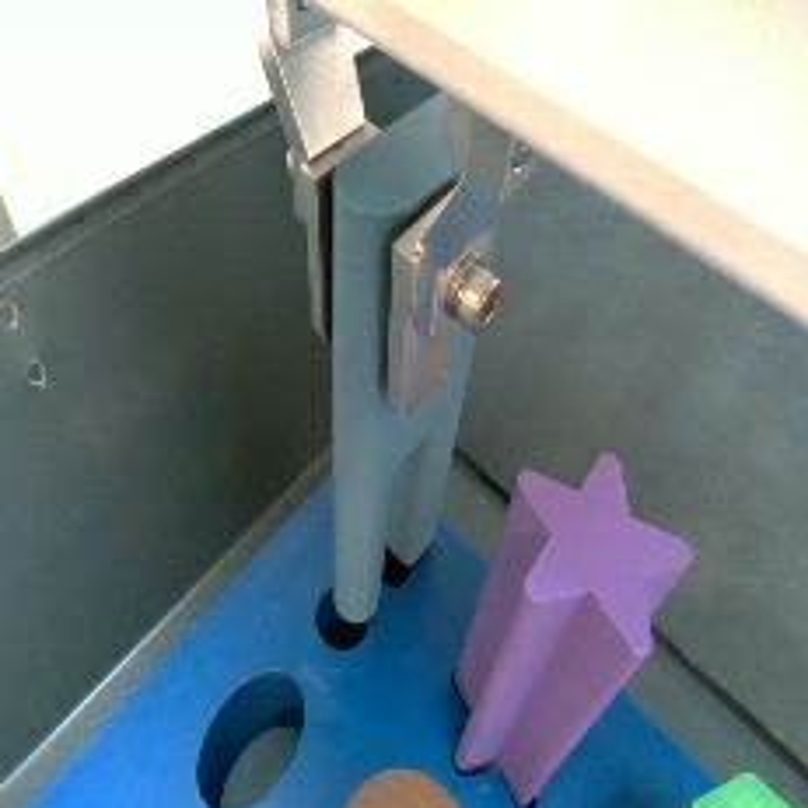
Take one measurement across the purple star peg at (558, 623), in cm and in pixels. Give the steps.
Actual size ≈ 10.3 cm
Edges: (495, 768), (622, 480)
Apparent size = √((622 − 495)² + (768 − 480)²) = 315 px
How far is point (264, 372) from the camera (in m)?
0.286
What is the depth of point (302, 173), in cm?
13.7
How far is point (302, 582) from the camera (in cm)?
23.8
